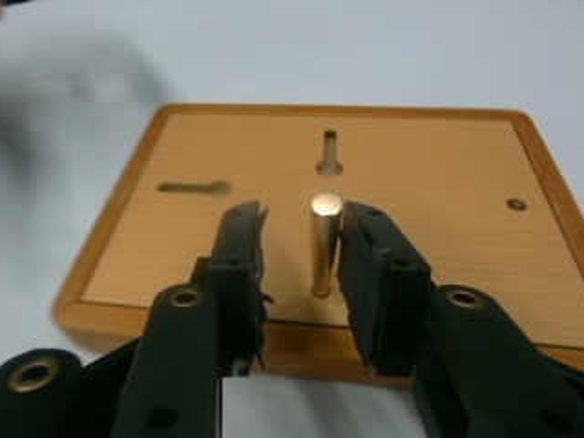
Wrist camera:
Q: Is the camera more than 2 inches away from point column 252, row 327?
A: Yes.
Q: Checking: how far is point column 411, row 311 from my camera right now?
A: 2.9 inches.
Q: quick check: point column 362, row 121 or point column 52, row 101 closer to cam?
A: Point column 362, row 121.
